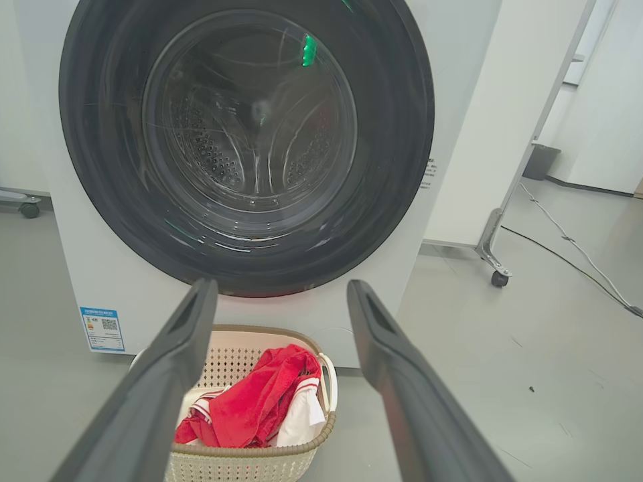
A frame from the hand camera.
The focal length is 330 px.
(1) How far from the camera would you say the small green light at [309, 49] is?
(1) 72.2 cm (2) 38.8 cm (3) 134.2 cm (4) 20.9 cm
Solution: (2) 38.8 cm
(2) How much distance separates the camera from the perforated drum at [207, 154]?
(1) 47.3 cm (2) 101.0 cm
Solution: (1) 47.3 cm
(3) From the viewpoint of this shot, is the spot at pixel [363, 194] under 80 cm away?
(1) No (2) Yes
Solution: (2) Yes
